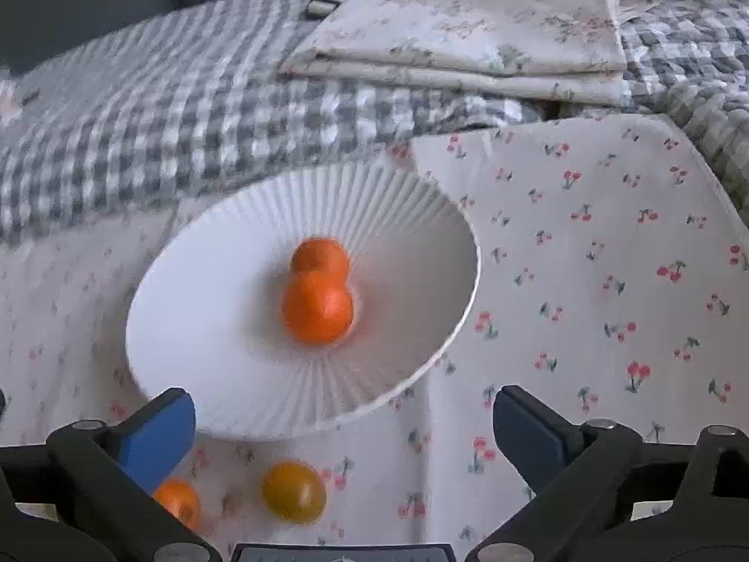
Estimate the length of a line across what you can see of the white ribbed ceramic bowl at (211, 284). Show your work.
Physical size ~ 20.7 cm
Edge pixels: (140, 389), (470, 212)
Apparent size = sqrt((470 - 140)**2 + (389 - 212)**2) = 374 px
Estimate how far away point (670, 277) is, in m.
0.26
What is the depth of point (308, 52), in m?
0.46
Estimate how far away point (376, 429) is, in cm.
27.0
